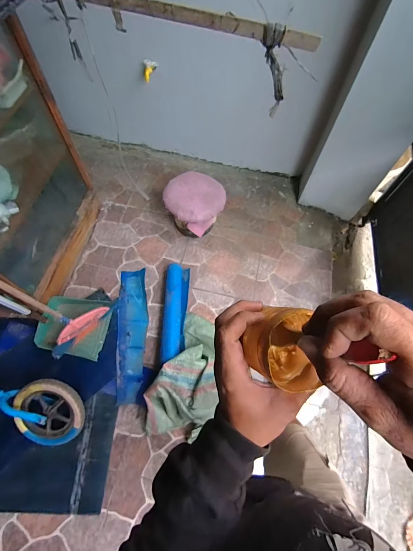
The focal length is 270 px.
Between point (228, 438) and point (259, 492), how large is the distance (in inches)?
9.45

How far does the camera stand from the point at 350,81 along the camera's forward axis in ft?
3.959

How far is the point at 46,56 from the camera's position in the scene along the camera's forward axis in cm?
155.8

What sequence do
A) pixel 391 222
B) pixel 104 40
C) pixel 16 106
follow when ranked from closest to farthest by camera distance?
1. pixel 16 106
2. pixel 391 222
3. pixel 104 40

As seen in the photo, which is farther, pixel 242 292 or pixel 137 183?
pixel 137 183

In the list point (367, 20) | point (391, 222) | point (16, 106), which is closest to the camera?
point (16, 106)

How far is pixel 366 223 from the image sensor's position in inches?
69.36

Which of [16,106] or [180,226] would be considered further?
[180,226]

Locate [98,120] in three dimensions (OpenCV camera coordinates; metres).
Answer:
(-0.737, -1.063, 1.854)

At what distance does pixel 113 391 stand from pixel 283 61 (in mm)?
1714

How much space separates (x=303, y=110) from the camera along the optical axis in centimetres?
143.9

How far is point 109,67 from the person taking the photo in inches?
64.41

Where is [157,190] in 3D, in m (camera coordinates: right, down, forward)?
(-0.300, -0.532, 1.683)

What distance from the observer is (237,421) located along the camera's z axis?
245mm

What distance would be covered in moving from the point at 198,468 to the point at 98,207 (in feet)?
5.365

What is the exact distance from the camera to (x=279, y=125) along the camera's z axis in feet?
5.120

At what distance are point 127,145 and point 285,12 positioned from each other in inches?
48.28

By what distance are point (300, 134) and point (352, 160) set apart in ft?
1.067

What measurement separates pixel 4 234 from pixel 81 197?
48.9 cm

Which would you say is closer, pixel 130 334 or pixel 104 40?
pixel 130 334

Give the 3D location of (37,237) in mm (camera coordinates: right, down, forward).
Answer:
(-716, -162, 1159)

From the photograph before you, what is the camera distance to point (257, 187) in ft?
5.822

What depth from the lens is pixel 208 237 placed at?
1.583m
